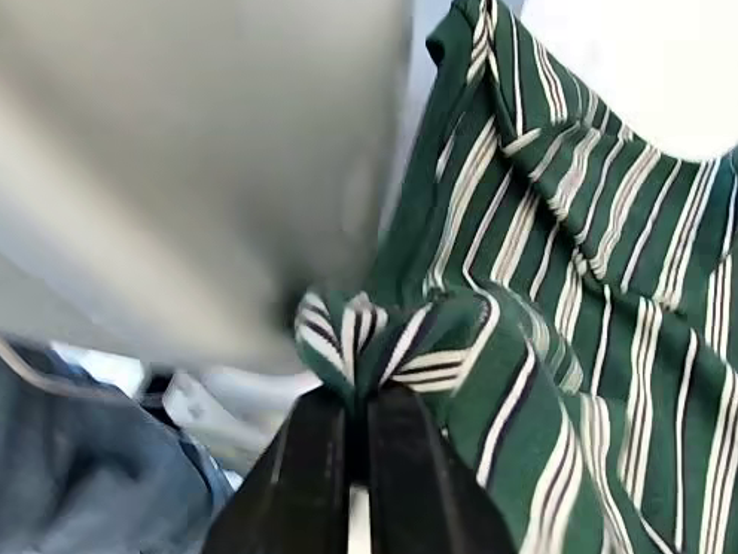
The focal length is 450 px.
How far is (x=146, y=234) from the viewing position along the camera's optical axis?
0.319ft

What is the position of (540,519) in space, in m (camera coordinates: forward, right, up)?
(0.093, 0.038, -0.053)

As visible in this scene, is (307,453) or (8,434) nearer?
(307,453)

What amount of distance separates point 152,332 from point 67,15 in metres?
0.061

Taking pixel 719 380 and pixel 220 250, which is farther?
pixel 719 380

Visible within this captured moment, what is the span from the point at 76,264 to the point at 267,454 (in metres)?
0.054

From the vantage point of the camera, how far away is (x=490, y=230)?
0.809 ft

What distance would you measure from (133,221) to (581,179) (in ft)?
0.776

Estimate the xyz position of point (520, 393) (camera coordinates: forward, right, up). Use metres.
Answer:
(0.102, 0.035, -0.027)

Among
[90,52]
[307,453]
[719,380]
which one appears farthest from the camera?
[719,380]

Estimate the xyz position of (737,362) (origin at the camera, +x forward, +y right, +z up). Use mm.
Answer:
(213, 179, -41)

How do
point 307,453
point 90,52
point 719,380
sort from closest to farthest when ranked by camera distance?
point 307,453 → point 90,52 → point 719,380

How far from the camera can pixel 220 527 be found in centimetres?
5.7

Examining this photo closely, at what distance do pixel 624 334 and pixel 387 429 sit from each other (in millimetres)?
200

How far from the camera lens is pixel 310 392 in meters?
0.082

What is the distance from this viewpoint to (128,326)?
0.336ft

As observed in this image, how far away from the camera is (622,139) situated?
0.908ft

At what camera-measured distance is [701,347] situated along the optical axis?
8.30 inches

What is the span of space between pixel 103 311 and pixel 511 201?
0.211m

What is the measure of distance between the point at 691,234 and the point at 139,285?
26.1cm

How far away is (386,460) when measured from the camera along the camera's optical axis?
64mm

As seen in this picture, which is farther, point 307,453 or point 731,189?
point 731,189

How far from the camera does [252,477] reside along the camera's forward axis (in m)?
0.063
